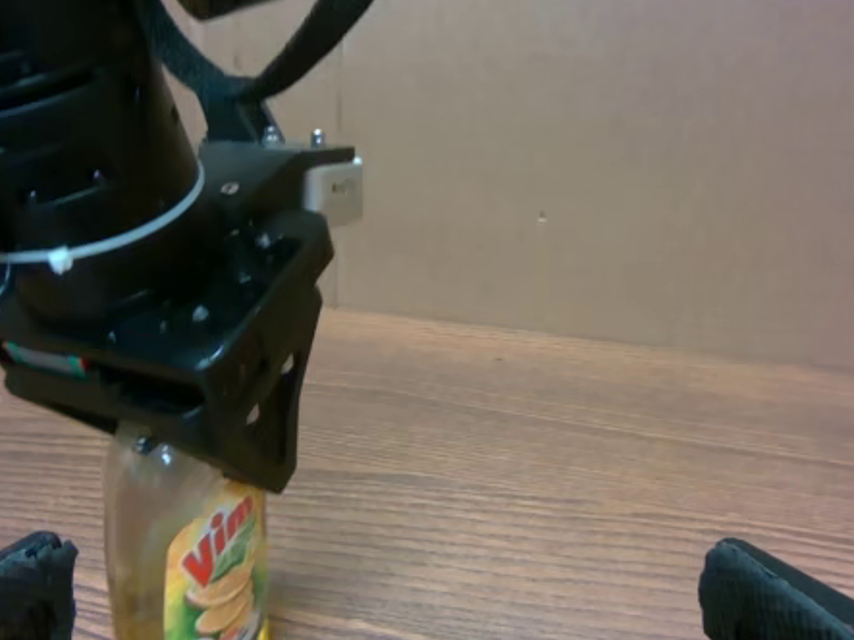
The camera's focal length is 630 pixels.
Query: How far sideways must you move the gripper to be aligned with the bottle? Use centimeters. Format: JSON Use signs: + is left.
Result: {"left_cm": 7.1}
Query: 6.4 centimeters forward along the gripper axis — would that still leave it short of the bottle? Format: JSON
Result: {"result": true}
